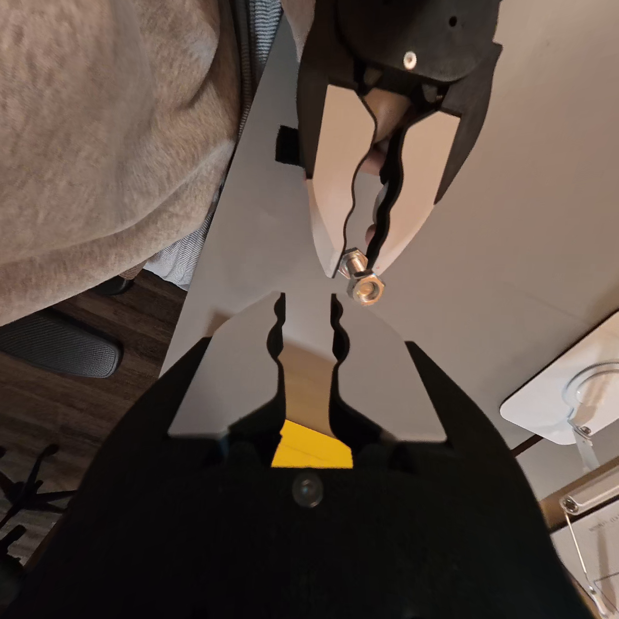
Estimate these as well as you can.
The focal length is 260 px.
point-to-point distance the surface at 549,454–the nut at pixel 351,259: 56.1 centimeters.
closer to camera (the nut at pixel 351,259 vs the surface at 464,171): The nut at pixel 351,259.
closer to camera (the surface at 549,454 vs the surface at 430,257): The surface at 430,257.
